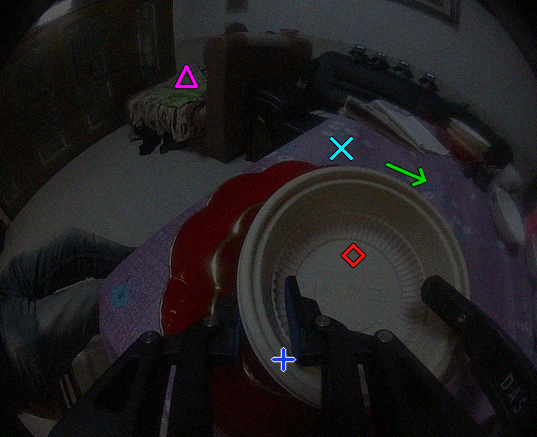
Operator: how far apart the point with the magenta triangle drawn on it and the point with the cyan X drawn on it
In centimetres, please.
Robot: 201.0 cm
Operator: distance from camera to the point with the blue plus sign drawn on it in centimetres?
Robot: 6.9 cm
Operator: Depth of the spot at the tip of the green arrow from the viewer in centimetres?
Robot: 24.7 cm
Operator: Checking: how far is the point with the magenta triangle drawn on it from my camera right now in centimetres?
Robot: 147.8 cm
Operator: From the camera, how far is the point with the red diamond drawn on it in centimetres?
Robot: 13.9 cm
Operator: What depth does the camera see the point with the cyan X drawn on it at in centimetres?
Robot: 25.4 cm
